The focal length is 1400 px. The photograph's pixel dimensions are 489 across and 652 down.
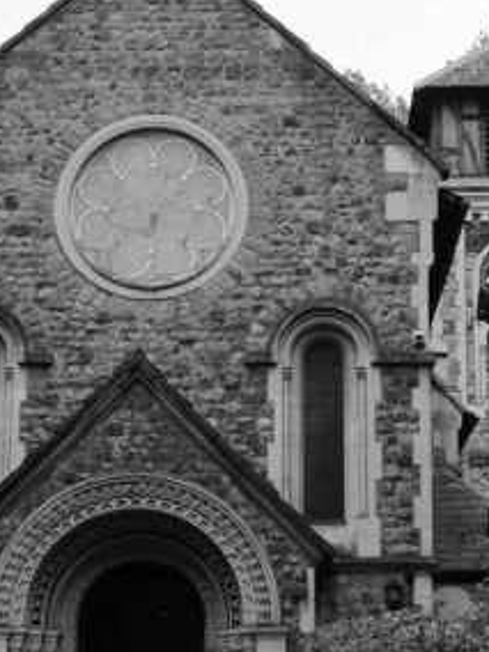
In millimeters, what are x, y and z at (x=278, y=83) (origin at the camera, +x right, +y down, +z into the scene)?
(477, -3323, 19413)

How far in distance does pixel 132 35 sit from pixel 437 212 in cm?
488

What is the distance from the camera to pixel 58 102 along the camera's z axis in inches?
763

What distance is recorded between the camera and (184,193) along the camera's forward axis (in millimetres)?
19230

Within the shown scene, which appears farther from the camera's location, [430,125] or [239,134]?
[430,125]

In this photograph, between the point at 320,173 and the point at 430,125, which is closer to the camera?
the point at 320,173

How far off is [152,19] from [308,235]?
382 cm

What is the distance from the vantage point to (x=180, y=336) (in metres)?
18.5

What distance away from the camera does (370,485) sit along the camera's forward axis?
17765 millimetres

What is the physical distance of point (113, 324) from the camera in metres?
18.5

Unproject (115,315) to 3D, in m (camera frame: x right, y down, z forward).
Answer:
(-1.70, -0.13, 18.54)

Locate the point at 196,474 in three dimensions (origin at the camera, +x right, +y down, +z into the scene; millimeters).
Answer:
(-589, 1807, 16975)

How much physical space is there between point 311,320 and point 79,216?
11.3 ft

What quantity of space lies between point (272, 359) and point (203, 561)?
278 centimetres

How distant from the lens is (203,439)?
16997 mm

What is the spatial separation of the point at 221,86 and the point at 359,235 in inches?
113

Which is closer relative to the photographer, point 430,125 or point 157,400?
point 157,400

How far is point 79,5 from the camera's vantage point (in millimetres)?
19801

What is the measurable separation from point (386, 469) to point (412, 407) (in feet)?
2.87

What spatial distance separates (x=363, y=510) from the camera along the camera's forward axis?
1767cm

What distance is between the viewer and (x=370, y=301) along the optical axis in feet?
60.5
